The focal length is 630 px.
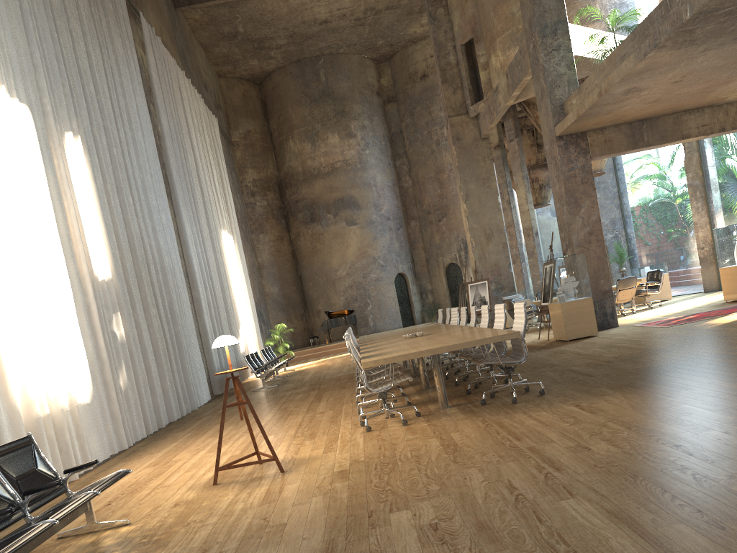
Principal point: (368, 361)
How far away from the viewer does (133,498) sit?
18.7 feet

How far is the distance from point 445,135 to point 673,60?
17.5m

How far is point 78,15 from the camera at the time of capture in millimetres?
9883

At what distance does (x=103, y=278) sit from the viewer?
28.8 feet

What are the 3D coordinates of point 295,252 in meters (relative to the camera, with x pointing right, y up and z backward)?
(-3.14, 4.71, -27.17)

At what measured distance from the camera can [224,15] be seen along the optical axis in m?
20.5

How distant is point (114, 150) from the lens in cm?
1020

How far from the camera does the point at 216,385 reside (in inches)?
566

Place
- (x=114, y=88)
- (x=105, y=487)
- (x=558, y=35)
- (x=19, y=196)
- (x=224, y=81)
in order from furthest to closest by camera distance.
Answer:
(x=224, y=81), (x=558, y=35), (x=114, y=88), (x=19, y=196), (x=105, y=487)

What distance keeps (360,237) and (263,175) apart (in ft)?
16.1

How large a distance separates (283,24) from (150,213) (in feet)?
44.8

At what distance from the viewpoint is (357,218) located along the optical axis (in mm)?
25520

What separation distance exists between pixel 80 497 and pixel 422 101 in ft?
81.6

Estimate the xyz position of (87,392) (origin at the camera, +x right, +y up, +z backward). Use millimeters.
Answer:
(-3407, -363, -7667)

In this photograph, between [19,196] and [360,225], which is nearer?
[19,196]

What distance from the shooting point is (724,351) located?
7312mm

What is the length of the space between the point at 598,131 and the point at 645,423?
9184 millimetres

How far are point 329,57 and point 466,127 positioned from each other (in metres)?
9.06

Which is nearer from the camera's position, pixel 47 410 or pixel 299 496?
pixel 299 496

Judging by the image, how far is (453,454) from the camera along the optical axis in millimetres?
5004

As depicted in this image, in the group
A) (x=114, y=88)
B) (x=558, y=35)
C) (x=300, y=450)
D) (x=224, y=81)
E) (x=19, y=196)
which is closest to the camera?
(x=300, y=450)

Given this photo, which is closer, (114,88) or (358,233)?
(114,88)

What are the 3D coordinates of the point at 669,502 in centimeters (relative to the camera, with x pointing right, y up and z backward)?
(152, -71, -319)
